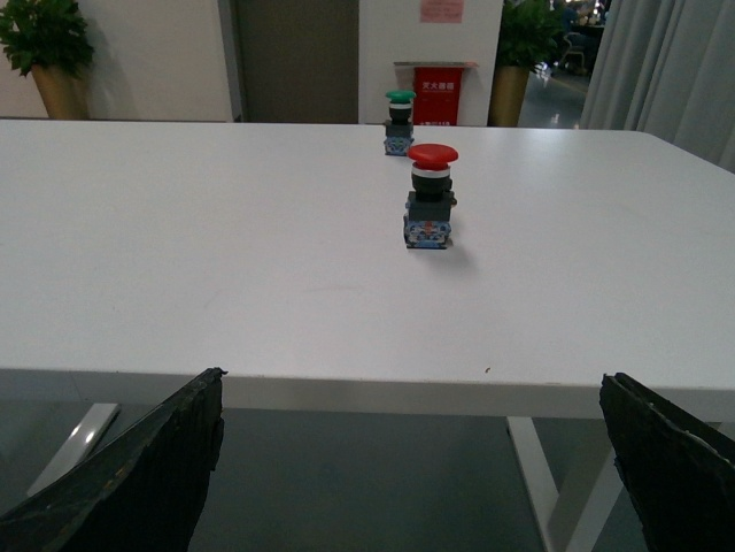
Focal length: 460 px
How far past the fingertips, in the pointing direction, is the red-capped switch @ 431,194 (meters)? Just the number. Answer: 0.259
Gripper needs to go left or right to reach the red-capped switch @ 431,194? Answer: right
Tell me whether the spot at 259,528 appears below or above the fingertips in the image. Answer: below
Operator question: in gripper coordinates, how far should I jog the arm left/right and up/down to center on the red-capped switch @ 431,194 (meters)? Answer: right 0.039, down 0.047
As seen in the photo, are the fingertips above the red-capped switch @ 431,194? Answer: no
